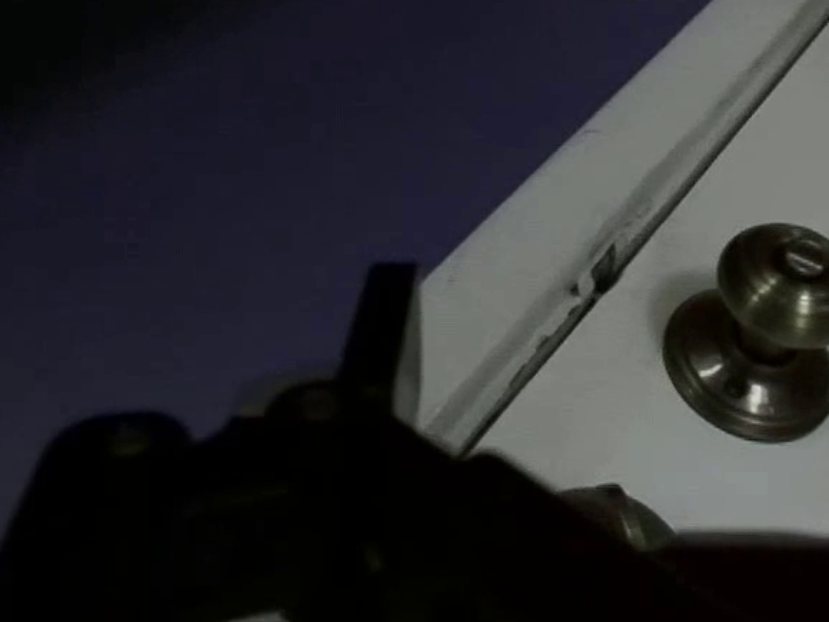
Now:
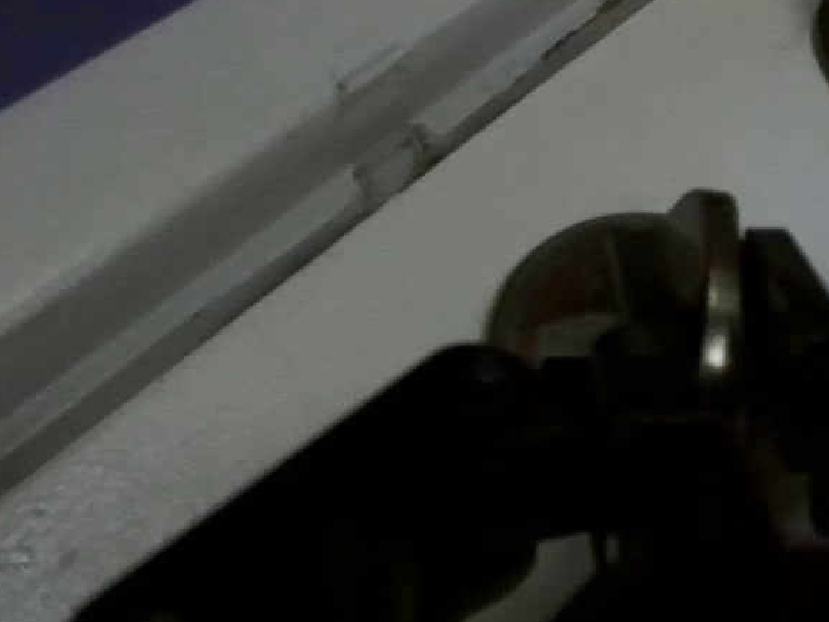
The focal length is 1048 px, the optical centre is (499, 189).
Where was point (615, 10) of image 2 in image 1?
[547, 345]
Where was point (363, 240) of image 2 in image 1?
hidden
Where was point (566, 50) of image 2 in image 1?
[521, 378]
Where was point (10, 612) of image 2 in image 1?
out of view
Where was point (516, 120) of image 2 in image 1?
[500, 431]
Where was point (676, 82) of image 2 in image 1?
[587, 394]
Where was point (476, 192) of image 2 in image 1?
hidden
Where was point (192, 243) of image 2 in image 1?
hidden
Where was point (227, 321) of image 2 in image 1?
hidden
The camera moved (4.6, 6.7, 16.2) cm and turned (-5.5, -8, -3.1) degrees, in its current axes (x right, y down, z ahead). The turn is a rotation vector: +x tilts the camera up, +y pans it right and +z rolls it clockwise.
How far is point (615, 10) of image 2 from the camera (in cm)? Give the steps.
In image 1: (547, 345)
Lens distortion: small
With the camera's turn undone = (547, 345) rotated by (5.5, 8, 3.1) degrees = (688, 251)
Disparity in y = 251 - 10 = 241 px
Pixels from centre = 251 - 189 = 62 px
Depth = (focal length * move down - pixels from centre * move ahead) / disparity = (1048 * 6.7 - 62 * 16.2) / 241 = (7021.6 - 1004.4) / 241 = 6017.2 / 241 = 25.0 cm
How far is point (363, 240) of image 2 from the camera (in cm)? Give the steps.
In image 1: hidden, so can't triangulate
Depth by eye ~ 19.9 cm
